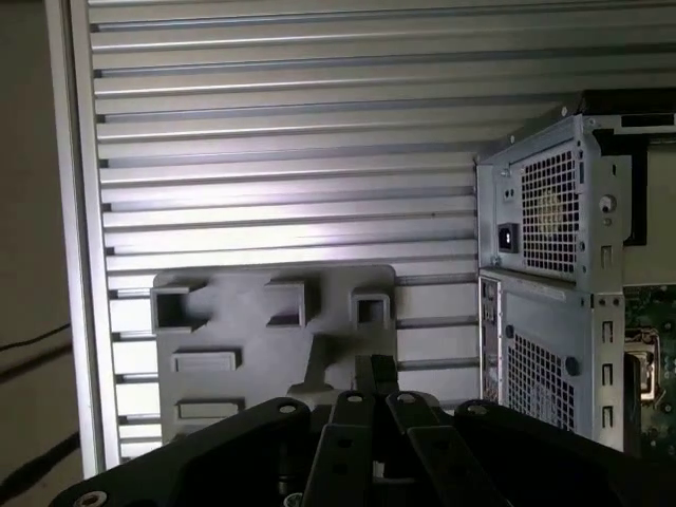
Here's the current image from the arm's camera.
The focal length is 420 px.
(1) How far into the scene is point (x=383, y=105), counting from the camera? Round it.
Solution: about 37 centimetres
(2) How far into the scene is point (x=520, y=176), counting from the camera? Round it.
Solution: about 31 centimetres
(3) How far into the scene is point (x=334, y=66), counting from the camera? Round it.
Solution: about 37 centimetres
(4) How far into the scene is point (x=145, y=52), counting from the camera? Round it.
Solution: about 37 centimetres
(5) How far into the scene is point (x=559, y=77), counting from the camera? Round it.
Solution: about 37 centimetres
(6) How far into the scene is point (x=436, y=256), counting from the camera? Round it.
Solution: about 38 centimetres
